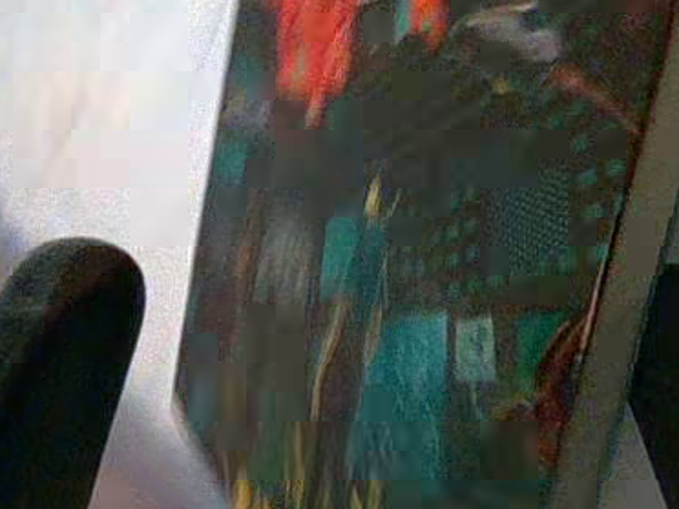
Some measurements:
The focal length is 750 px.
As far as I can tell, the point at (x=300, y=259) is 148 mm from the camera.
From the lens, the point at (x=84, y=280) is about 85 mm away.
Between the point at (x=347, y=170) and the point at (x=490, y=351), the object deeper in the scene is the point at (x=347, y=170).
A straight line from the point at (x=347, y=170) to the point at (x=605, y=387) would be 63 mm long.
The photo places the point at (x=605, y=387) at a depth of 88 mm.
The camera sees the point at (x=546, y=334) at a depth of 89 mm.
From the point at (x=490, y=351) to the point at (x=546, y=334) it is 8 mm.
